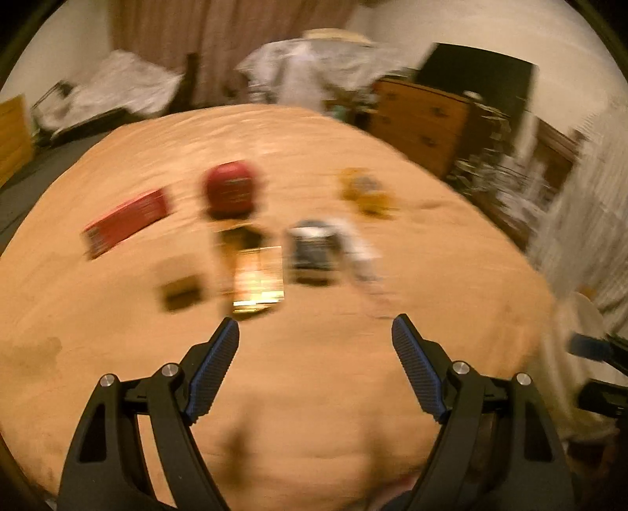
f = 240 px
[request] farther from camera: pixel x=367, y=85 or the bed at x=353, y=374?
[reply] Pixel x=367, y=85 is further.
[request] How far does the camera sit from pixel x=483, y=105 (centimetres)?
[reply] Looks like 82.9cm.
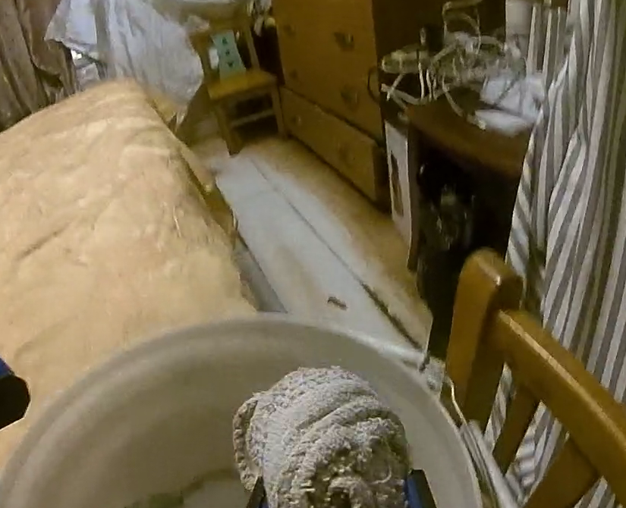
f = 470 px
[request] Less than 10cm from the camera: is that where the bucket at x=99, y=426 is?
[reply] No.
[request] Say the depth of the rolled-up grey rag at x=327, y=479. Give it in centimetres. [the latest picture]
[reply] It's 9.7cm away.
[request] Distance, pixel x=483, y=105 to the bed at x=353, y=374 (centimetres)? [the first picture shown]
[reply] Around 138.1cm.
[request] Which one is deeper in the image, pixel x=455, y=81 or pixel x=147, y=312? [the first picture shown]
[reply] My answer is pixel x=455, y=81.
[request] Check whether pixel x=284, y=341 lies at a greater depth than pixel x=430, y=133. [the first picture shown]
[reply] No.
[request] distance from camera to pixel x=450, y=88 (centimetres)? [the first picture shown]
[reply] Maybe 106.9cm.
